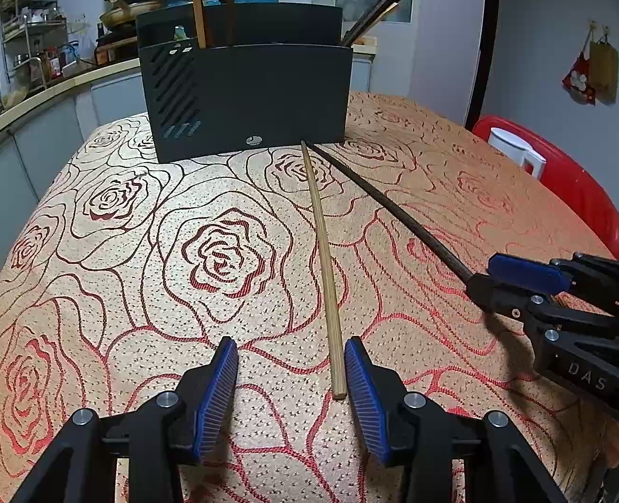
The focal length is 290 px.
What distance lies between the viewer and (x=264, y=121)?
27.9cm

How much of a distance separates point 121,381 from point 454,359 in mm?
162

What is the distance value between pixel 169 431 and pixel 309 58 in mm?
302

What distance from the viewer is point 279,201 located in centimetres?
21.9

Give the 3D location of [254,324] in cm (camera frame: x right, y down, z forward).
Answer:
(-2.6, 3.5, 13.7)

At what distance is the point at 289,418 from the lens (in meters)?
0.10

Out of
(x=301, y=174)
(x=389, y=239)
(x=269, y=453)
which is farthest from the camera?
(x=301, y=174)

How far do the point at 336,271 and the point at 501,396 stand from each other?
4.61 inches

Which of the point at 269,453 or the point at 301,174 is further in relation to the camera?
the point at 301,174

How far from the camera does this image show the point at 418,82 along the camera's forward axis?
0.85 metres

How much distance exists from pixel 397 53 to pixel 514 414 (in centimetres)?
112.4

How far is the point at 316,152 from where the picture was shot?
11.52 inches

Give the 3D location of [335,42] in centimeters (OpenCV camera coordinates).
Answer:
(3.5, -23.9, 27.2)

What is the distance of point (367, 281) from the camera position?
0.16m

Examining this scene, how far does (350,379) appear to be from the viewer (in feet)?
0.36

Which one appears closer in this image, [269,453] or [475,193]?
[269,453]

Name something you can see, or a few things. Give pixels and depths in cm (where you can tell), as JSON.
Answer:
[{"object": "rose-patterned cloth", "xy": [108, 252], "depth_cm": 16.8}, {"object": "red chair", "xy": [574, 186]}]

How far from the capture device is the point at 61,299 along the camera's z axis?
13.3 cm
